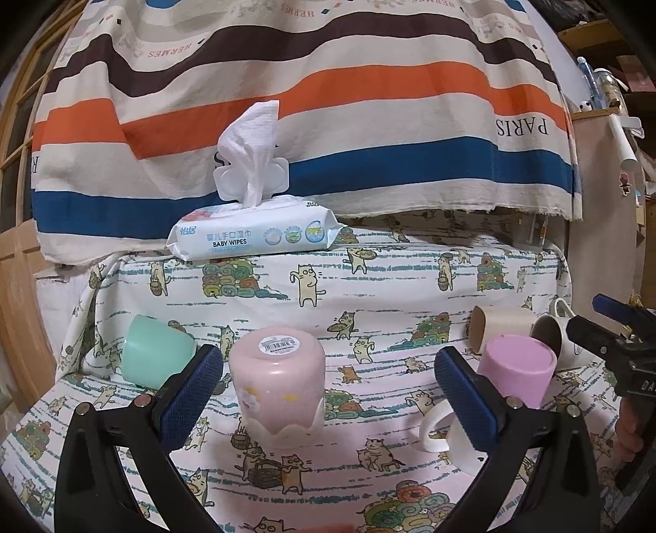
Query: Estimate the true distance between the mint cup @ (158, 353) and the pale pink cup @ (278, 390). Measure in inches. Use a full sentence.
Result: The distance from the mint cup @ (158, 353) to the pale pink cup @ (278, 390) is 6.8 in.
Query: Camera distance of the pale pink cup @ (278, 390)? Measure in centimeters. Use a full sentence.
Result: The pale pink cup @ (278, 390) is at a depth of 17.1 cm.
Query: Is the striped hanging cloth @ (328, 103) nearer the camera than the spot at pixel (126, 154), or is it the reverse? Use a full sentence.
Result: Between the striped hanging cloth @ (328, 103) and the spot at pixel (126, 154), the lens is nearest to the spot at pixel (126, 154).
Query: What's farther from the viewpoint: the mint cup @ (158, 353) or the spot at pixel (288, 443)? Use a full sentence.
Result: As for the mint cup @ (158, 353) and the spot at pixel (288, 443), the farther away is the mint cup @ (158, 353).
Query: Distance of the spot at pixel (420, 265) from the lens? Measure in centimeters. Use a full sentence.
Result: Seen from the camera, the spot at pixel (420, 265) lies at a depth of 33.0 cm.
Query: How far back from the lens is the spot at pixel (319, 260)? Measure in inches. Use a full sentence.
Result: The z-distance from the camera to the spot at pixel (319, 260) is 12.2 in.
